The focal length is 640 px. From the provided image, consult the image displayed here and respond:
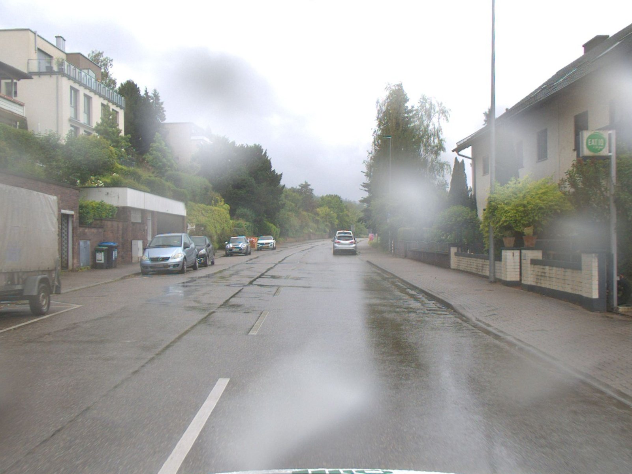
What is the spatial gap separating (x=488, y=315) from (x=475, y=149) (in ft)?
90.1

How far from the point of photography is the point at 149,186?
4074cm

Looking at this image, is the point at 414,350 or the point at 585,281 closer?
the point at 414,350

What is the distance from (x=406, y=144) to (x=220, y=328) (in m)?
55.2

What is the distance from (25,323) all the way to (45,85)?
152 ft

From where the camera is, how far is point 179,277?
25.3 m

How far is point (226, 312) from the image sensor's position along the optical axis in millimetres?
12597

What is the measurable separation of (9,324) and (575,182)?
11839 millimetres

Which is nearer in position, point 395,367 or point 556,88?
point 395,367

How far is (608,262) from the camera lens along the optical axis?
489 inches

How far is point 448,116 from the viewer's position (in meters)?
61.5

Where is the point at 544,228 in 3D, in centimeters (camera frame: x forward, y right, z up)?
(1848, 658, 23)

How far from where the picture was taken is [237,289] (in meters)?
17.5

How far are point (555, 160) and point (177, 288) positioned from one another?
16281 mm

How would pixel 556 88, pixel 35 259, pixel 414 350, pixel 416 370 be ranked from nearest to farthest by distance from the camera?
pixel 416 370, pixel 414 350, pixel 35 259, pixel 556 88

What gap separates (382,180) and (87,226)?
3961 cm

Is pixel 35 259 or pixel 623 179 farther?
pixel 623 179

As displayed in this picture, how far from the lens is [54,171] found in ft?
102

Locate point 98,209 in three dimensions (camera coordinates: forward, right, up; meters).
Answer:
(29.39, -10.06, 1.20)

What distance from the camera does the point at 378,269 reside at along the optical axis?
28.8m

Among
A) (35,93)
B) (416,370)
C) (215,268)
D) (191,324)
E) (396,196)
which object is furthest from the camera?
(35,93)

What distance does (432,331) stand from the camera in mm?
10417

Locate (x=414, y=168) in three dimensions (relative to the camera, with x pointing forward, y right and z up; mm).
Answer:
(60144, 9309, 6195)
